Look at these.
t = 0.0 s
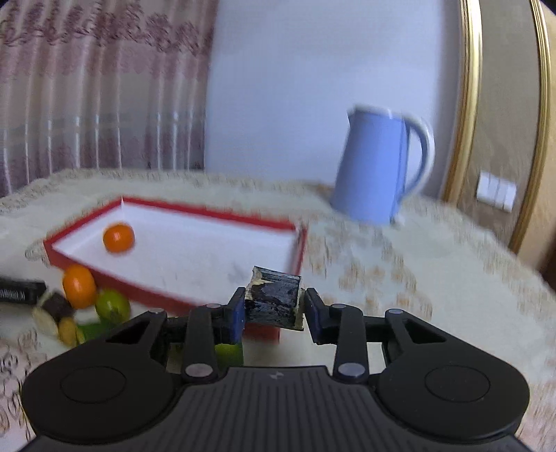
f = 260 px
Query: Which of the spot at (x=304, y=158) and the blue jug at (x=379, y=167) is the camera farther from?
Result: the spot at (x=304, y=158)
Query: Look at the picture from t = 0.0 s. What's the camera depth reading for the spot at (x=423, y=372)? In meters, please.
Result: 0.049 m
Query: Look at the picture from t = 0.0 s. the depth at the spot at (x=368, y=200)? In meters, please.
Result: 0.480 m
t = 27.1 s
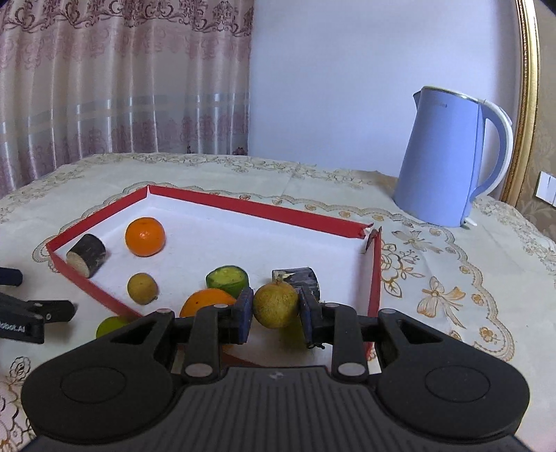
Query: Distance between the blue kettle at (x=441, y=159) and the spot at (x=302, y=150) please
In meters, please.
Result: 0.877 m
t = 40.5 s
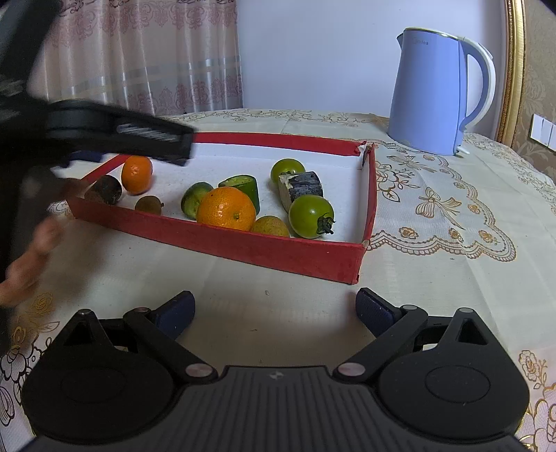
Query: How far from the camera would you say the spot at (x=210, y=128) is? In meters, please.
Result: 0.476 m
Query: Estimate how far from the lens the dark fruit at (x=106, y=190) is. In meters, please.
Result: 0.227 m
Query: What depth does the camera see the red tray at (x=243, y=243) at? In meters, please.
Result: 0.167 m
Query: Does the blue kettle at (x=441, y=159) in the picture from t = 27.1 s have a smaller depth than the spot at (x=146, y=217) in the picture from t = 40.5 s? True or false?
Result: false
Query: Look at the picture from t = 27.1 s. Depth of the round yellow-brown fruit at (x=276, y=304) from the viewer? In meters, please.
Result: 0.128 m
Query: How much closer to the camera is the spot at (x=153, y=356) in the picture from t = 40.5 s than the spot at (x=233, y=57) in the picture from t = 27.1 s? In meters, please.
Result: 1.019 m
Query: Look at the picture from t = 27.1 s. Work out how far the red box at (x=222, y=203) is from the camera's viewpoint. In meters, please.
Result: 0.315 m
